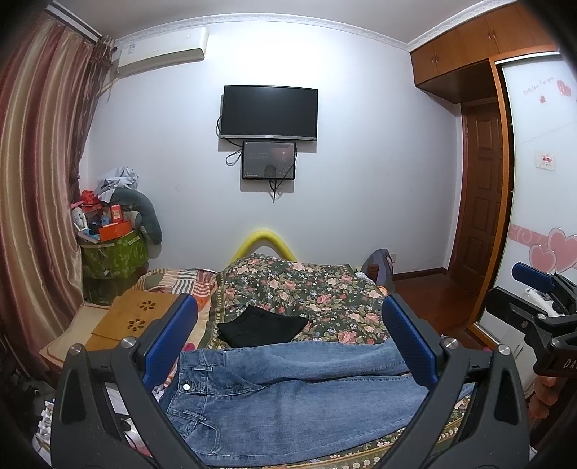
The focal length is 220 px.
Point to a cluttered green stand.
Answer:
(112, 253)

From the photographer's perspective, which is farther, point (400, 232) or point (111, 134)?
point (400, 232)

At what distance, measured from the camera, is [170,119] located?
55.99 inches

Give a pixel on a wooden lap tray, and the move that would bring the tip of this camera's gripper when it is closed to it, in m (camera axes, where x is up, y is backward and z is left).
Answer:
(133,318), offset (-0.296, -0.528, 0.605)

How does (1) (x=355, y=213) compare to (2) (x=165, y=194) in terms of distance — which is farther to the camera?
(1) (x=355, y=213)

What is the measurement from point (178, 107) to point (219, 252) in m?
1.257

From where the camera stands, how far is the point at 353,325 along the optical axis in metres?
0.656

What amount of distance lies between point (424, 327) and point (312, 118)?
1728mm

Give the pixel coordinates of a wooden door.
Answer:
[483, 202]

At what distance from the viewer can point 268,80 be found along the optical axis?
1461 millimetres

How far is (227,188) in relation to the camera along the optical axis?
5.400 feet

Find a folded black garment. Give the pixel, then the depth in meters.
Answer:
[263,327], 0.696 meters

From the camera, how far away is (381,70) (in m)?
1.535

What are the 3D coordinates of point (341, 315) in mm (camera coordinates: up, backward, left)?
(-287, -720, -180)

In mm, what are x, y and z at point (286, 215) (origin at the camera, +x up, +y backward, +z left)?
(136, -1775, 22)

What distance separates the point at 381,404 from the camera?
0.323 m

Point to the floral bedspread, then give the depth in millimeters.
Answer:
(325,296), 871 millimeters

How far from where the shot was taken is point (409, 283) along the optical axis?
2.049 meters

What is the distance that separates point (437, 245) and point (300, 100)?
208.5 centimetres

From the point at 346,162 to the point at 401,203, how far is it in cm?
69.8

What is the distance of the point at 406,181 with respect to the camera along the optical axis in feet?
6.097
